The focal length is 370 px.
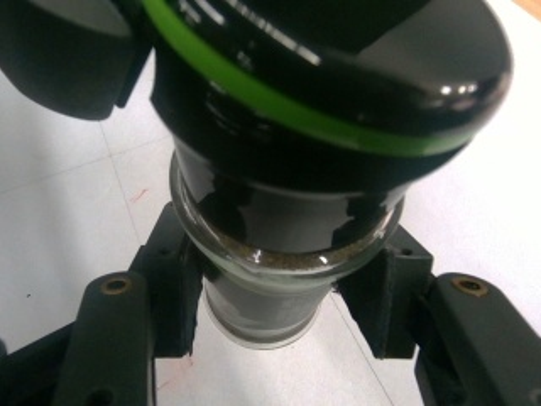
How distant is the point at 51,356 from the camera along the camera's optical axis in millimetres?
57

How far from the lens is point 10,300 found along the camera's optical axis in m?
0.200

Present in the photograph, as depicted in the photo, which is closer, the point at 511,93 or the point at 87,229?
the point at 87,229

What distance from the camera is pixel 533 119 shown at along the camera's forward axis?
29.4 centimetres

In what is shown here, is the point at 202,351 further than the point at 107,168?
No

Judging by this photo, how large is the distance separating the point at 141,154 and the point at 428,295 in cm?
22.5

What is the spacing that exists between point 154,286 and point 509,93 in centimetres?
33.2

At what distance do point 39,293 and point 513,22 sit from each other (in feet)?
1.442

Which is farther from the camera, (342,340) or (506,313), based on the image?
(342,340)

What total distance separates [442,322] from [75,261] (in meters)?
0.211

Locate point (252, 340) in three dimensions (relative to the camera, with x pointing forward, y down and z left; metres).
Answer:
(0.130, 0.049, 0.007)

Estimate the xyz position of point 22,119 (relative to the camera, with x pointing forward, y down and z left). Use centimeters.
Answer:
(26.3, -6.4, 18.9)

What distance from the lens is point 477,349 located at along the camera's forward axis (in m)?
0.055

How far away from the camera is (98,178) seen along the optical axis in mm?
243

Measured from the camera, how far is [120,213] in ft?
0.761

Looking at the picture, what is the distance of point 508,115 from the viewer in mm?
294

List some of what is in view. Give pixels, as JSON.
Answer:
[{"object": "small jar", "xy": [267, 279]}]

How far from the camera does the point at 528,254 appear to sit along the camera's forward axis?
23.8 centimetres
